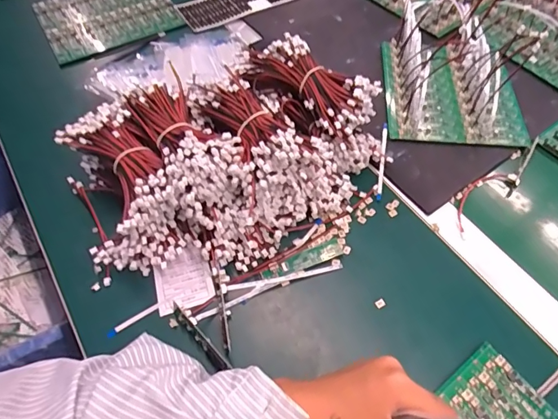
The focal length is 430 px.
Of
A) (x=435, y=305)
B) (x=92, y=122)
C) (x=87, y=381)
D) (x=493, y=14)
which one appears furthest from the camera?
(x=493, y=14)

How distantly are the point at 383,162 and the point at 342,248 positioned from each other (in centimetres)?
12.2

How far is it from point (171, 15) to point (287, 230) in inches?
16.86

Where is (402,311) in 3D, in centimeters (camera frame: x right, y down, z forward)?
(11.9, 9.7, 40.9)

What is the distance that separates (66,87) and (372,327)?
515mm

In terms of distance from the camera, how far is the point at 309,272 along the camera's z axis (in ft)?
1.427

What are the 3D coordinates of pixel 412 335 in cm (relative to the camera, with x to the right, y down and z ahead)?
(12.4, 11.6, 39.7)

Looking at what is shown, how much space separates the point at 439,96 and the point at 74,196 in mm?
466

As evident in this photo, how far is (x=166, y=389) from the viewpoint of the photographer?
13.08 inches

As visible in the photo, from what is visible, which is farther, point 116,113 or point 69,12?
point 69,12

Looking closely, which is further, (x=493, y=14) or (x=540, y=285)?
(x=493, y=14)

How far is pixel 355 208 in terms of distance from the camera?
0.471 m

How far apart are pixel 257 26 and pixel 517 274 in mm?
498

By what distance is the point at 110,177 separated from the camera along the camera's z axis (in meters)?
0.473

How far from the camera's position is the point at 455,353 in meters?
0.383

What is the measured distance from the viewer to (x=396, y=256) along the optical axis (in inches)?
17.32

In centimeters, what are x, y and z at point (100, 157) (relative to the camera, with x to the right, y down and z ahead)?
(-18.1, -5.3, 44.6)

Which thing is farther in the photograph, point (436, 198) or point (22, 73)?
point (22, 73)

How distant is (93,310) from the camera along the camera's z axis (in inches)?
16.75

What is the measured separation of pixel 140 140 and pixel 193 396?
25.9 centimetres

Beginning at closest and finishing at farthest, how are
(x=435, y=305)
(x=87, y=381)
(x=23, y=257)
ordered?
(x=87, y=381)
(x=435, y=305)
(x=23, y=257)

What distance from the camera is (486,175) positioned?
19.25 inches

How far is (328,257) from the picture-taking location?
17.36 inches
